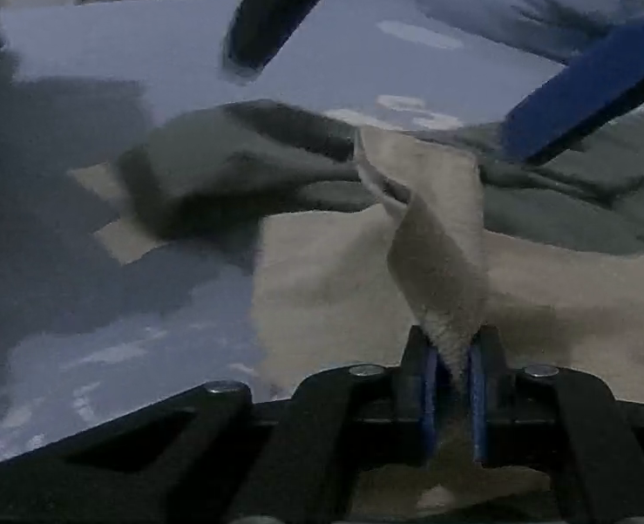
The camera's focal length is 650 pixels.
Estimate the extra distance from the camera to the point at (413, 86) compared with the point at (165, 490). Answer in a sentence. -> Seen from the camera, the point at (413, 86) lies further off than the point at (165, 490) by about 43.9 centimeters.
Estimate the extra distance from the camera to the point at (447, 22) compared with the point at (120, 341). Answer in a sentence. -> Seen from the camera, the point at (447, 22) lies further off than the point at (120, 341) by about 49.4 centimeters.
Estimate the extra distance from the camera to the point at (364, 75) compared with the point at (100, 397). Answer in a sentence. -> Seen from the camera, the point at (364, 75) lies further off than the point at (100, 397) by about 31.4 centimeters.
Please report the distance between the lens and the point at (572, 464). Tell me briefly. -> The point at (572, 464) sits 7.4 centimeters from the camera.
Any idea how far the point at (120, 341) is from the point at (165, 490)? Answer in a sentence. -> The distance of the point at (120, 341) from the point at (165, 490) is about 15.6 centimeters.
